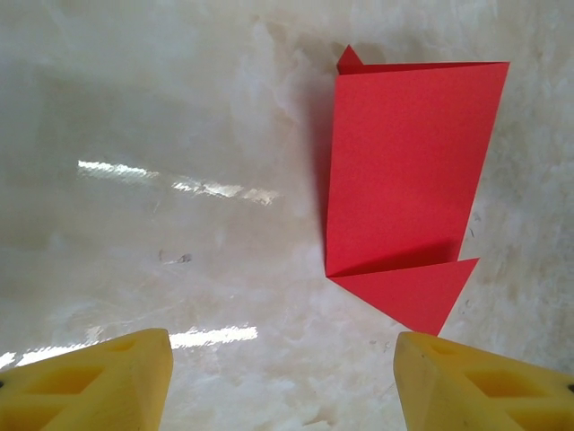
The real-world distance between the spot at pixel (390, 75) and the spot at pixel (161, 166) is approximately nine centimetres.
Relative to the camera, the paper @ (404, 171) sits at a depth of seventeen centimetres.
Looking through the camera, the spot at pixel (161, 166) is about thirteen centimetres away.
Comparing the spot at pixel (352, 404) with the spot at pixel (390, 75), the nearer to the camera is the spot at pixel (390, 75).
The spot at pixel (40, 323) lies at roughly eleven centimetres from the camera.
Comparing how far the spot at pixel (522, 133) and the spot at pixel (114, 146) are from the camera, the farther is the spot at pixel (522, 133).
